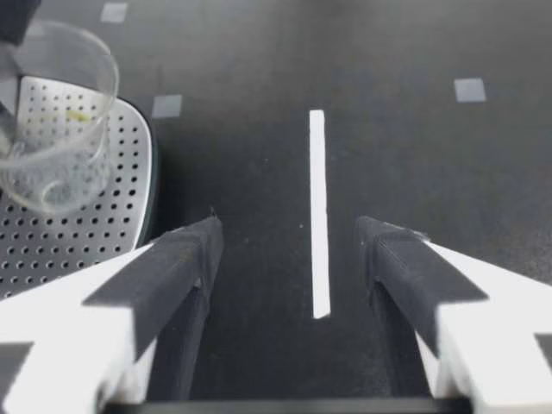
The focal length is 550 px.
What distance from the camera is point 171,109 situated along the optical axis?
37.2cm

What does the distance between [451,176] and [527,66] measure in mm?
98

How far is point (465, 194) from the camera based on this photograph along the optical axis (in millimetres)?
331

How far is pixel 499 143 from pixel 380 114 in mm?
76

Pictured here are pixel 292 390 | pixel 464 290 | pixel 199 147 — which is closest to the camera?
pixel 464 290

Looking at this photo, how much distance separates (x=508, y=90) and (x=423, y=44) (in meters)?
0.065

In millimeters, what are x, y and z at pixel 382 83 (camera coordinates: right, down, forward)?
(60, -81, 368)

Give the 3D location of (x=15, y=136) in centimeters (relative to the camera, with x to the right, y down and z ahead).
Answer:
(-17.3, -4.2, 34.2)

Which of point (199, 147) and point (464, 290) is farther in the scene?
point (199, 147)

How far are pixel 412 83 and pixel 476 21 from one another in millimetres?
69

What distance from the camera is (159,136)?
0.364 metres

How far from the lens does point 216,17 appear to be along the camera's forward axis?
0.401 metres

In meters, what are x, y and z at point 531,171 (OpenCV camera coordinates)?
(0.145, -0.020, 0.334)

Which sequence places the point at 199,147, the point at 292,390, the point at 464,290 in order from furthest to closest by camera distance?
the point at 199,147
the point at 292,390
the point at 464,290

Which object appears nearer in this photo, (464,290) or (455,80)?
(464,290)

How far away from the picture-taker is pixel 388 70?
14.62 inches

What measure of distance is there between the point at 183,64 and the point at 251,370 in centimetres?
21.5

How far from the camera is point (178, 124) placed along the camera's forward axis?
0.367m

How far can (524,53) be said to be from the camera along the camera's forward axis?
0.369 metres

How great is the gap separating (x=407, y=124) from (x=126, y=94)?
0.631 ft

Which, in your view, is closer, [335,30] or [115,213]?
[115,213]

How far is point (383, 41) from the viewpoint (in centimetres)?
38.1

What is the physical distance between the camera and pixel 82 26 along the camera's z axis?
1.341ft
